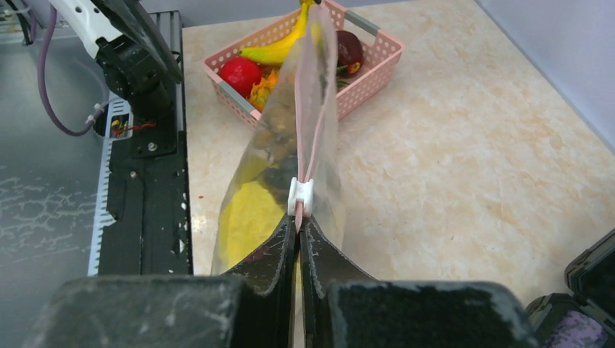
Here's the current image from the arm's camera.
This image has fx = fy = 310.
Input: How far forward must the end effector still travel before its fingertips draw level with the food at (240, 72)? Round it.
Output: approx. 0.38m
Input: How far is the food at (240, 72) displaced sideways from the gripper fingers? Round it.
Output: left 0.10m
